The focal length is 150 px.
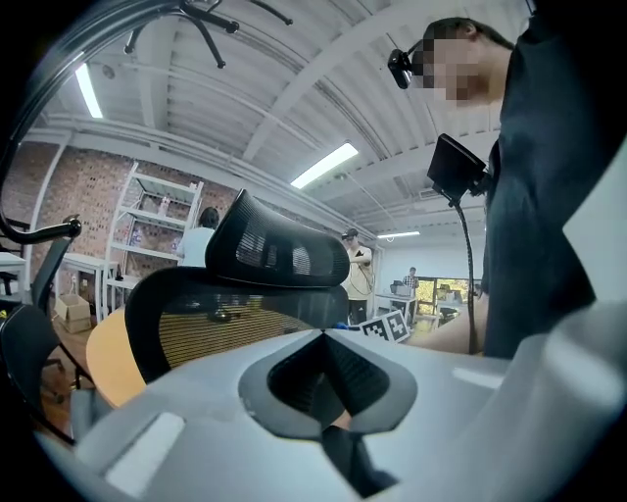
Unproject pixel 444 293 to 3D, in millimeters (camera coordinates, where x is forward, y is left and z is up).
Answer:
(3048, -3286, -1003)

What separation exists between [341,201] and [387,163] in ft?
5.018

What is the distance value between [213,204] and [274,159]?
135.4cm

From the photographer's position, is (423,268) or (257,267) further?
(423,268)

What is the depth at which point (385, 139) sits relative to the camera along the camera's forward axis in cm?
167.6

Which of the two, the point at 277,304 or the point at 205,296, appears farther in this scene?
the point at 277,304

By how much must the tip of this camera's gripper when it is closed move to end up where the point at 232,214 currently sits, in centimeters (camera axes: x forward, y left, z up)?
(7.0, 12.1, 10.8)

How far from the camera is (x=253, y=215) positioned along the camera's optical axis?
0.219 meters

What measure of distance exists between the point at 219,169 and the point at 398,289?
4.403 m

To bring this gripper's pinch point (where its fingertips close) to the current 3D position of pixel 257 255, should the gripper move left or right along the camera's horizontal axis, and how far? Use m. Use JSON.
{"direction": "left", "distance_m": 0.107}

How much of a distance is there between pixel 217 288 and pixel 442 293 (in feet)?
14.990

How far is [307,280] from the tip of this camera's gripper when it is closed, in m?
0.237

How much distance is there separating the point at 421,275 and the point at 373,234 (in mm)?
1881

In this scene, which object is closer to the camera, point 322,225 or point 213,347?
point 213,347

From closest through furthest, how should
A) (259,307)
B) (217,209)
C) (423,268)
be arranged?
(259,307) < (217,209) < (423,268)

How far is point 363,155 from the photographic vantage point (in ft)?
6.782

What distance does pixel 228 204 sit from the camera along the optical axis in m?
2.360

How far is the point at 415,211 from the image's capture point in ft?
9.785

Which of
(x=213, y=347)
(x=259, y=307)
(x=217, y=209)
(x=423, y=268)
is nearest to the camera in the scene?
(x=213, y=347)

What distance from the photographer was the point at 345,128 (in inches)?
64.45

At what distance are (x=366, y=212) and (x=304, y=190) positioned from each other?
170.5 centimetres

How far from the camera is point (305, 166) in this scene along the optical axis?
249.2 cm

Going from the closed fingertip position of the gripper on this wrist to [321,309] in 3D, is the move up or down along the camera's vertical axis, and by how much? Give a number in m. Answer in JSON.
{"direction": "down", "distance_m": 0.096}

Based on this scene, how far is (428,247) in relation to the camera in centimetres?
371.9

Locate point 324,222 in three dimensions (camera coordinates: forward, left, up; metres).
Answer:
(3.801, -0.213, 0.855)

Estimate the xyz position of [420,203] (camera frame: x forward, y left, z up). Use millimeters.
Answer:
(2451, -2028, 1002)

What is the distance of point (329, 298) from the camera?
0.417 meters
